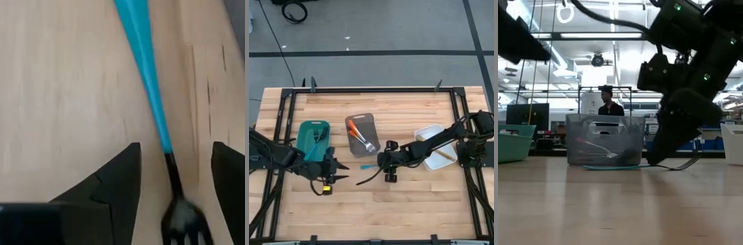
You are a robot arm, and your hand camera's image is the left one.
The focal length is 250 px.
Aligning the claw with the fork at x=145, y=70 in the gripper frame takes 0.016 m to the left and 0.030 m up.
The remaining forward travel before the fingers are even with the fork at x=145, y=70 is 0.028 m.
